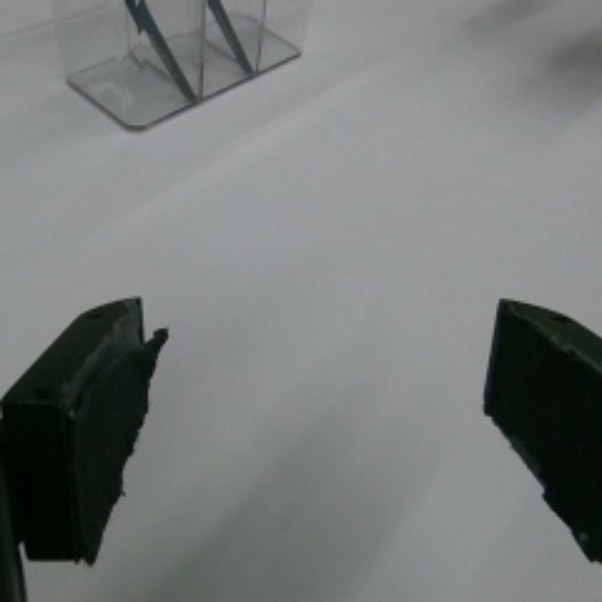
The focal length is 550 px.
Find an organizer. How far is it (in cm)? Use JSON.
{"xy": [154, 53], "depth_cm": 24.0}
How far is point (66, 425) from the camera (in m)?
0.067
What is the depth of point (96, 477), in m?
0.075
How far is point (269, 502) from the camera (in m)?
0.169
